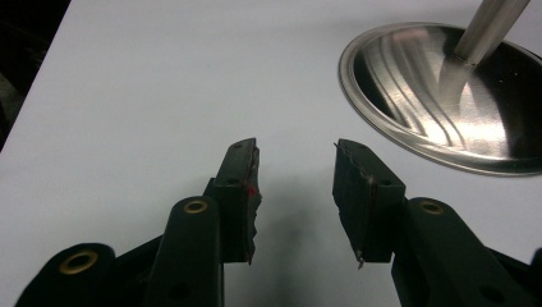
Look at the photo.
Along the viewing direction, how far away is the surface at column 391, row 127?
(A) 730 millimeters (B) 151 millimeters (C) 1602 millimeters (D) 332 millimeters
B
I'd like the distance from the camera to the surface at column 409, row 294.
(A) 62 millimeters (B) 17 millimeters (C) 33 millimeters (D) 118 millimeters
A
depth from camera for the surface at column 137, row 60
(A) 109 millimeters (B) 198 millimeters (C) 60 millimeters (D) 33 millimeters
B
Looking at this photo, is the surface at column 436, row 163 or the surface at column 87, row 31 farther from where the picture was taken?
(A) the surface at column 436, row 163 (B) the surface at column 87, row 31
B
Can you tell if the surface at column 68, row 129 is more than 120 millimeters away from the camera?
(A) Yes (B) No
A
